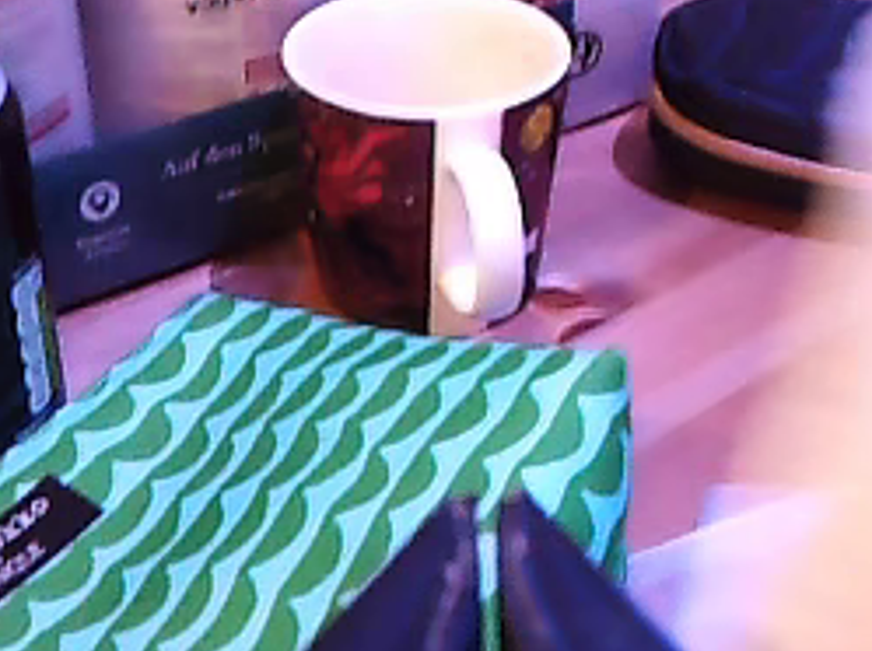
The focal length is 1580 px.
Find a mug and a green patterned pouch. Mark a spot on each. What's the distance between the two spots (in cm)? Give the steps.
Mug: at (428, 85), depth ≈ 44.5 cm
Green patterned pouch: at (103, 600), depth ≈ 35.7 cm
Gap across the image ≈ 14.3 cm
Depth gap = 44.5 - 35.7 = 8.8 cm
Distance = √(gap across the image² + depth gap²) = √(14.3² + 8.8²) = 16.8 cm
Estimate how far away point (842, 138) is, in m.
0.50
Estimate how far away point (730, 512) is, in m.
0.41
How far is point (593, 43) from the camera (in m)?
0.56
